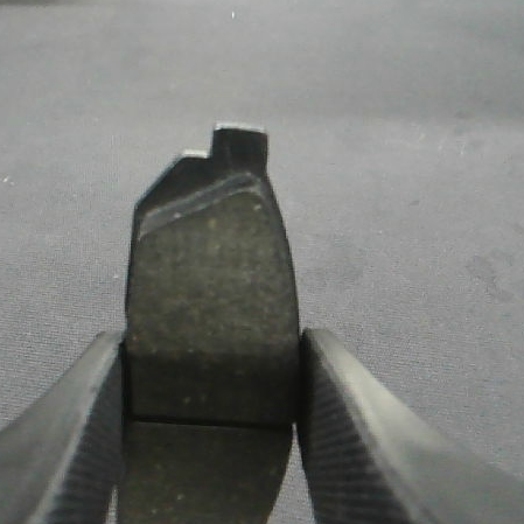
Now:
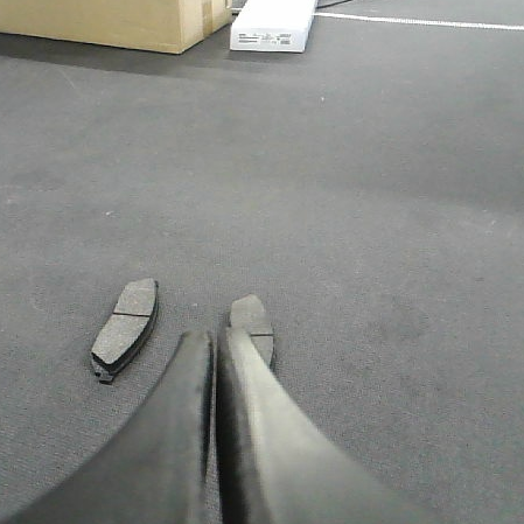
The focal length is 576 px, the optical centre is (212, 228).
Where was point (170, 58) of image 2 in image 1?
out of view
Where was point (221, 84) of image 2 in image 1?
[120, 9]
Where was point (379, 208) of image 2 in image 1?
[305, 135]
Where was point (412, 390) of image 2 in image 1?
[357, 339]
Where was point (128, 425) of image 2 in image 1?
on the gripper
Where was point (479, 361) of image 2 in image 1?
[422, 295]
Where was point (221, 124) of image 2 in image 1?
[124, 57]
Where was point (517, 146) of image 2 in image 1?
[440, 47]
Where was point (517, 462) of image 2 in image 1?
[471, 403]
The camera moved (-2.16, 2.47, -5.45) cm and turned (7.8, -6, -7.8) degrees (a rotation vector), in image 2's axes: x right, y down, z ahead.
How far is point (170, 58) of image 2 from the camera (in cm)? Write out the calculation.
In image 1: out of view, so can't triangulate
Depth: about 106.5 cm
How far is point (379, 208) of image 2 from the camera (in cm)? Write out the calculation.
In image 1: (305, 135)
Lens distortion: small
With the camera's turn undone = (305, 135) rotated by (-7.8, 6, 7.8) degrees = (373, 231)
Shift in y = 231 - 208 = 23 px
Pixels from centre = 231 - 228 = 3 px
Depth = (focal length * move down - pixels from centre * move ahead) / shift = (576 * 2.47 - 3 * (-5.45)) / 23 = (1422.72 - (-16.35)) / 23 = 1439.07 / 23 = 62.6 cm
